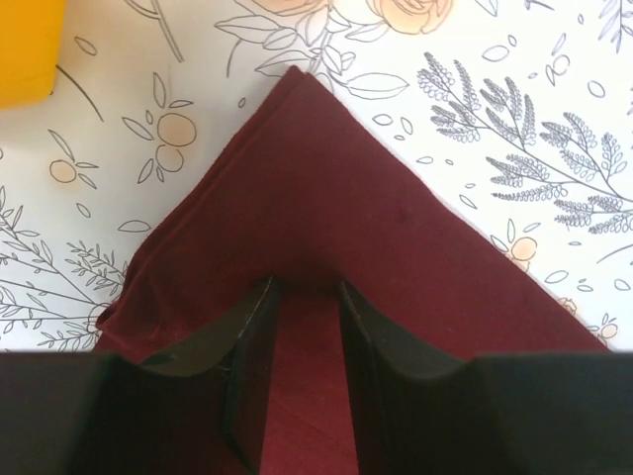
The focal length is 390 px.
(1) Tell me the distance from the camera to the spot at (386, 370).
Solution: 6.5 cm.
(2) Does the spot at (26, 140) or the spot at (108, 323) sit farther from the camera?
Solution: The spot at (108, 323).
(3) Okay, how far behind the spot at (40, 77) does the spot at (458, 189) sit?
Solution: 3.0 cm.
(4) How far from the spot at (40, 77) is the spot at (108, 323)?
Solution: 8.8 cm.
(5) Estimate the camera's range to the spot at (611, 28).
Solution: 12.5 cm.
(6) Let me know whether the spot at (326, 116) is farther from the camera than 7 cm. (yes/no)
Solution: Yes.
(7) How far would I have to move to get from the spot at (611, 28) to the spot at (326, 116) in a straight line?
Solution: 9.7 cm.
